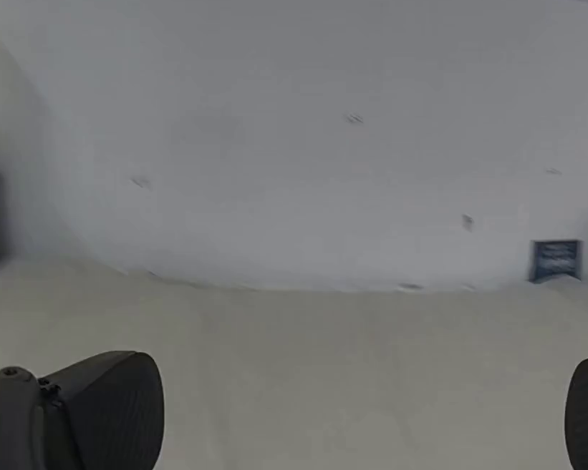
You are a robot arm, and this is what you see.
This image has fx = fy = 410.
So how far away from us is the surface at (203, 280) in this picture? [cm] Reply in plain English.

The range from the camera to the surface at (203, 280) is 126.2cm.

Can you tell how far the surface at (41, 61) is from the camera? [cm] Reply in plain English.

The camera sees the surface at (41, 61) at a depth of 118.3cm.

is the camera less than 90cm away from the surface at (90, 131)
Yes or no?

no

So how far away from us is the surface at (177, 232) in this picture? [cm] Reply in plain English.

The z-distance from the camera to the surface at (177, 232) is 123.9cm.

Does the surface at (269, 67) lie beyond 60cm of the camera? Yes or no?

yes

